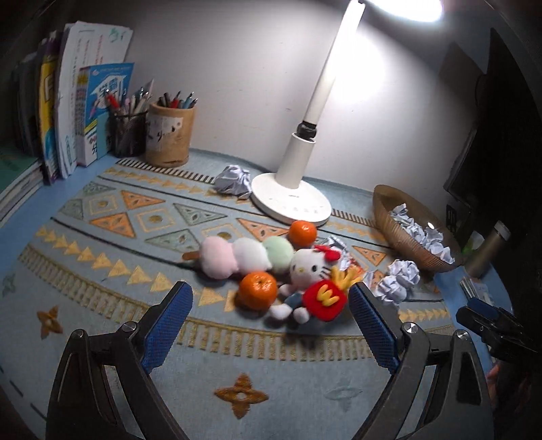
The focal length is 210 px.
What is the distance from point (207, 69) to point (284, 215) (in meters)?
0.338

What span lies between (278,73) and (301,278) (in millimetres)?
376

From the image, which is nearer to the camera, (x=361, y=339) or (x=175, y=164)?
(x=361, y=339)

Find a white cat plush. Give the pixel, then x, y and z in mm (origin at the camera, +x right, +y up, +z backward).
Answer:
(305, 274), at (36, -48, -199)

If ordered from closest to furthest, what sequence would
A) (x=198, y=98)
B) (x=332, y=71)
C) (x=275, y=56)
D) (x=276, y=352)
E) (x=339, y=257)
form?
(x=276, y=352) < (x=339, y=257) < (x=332, y=71) < (x=275, y=56) < (x=198, y=98)

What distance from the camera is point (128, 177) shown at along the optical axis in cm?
31.0

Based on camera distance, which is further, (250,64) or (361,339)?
(250,64)

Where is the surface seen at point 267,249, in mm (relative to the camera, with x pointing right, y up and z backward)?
(-1, -28, -240)

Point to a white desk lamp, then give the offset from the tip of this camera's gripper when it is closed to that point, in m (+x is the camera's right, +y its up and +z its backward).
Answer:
[291,200], offset (0.041, 0.080, -0.234)

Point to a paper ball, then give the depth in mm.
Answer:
(234, 179), 323 mm

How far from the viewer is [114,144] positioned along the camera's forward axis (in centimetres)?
34.6

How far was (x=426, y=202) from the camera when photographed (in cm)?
48.9

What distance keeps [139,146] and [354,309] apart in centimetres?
47.8

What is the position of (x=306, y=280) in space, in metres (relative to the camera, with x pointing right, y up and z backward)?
(0.037, -0.053, -0.196)

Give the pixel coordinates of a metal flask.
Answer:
(488, 250)

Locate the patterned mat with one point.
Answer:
(136,237)

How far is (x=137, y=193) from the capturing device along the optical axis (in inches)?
11.21

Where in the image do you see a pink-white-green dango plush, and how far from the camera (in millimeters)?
(244,257), 221 millimeters

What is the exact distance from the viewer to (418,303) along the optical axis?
0.888 feet

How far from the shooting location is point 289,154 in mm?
362

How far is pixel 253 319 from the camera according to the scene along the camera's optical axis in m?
0.193

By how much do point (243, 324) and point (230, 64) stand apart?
0.442 meters

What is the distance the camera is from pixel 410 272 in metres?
0.269
